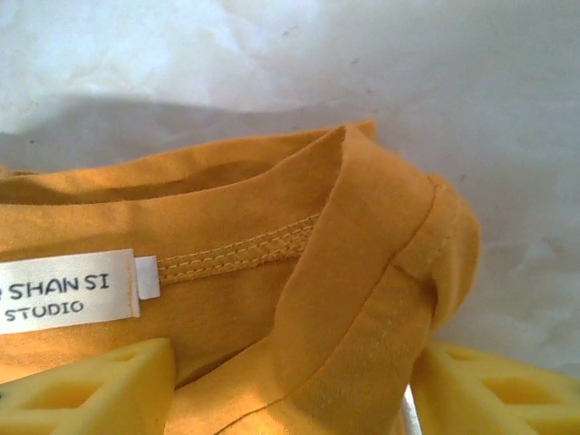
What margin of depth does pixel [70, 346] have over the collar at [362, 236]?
That's about 0.9 inches.
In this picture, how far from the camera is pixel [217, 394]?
Estimated at 3.8 inches.
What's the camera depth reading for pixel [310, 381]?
Pixel [310, 381] sits about 3.4 inches away.
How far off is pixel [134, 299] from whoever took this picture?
4.0 inches, roughly.
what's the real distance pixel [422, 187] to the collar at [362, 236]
approx 0.7 inches
